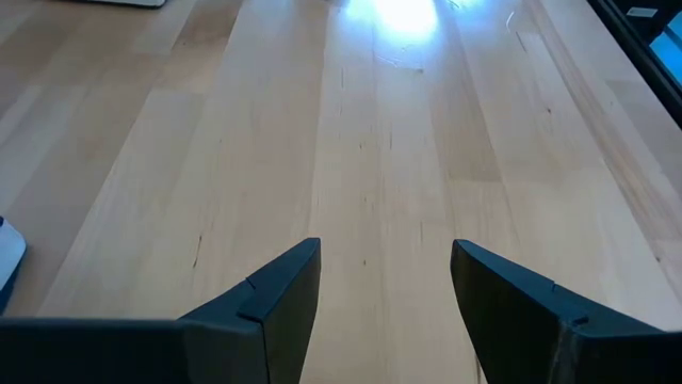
How far away does the bare wooden table located at (372, 127) sit from the point where this was shot, in inches? Roughly is fine. 11 inches
What's the camera depth reading for point (217, 138), in inches? Roughly is fine. 10 inches
How far does the camera sit from point (178, 197), in inches? Roughly is fine. 9 inches
Estimate the camera's range to point (141, 136). Answer in inches. Roughly is fine. 10 inches
Distance from point (141, 136) to the bare wooden table located at (372, 127), in inches? Roughly is fine. 7 inches
Quick one: point (30, 249) or point (97, 95), which is farther out from the camera? point (97, 95)
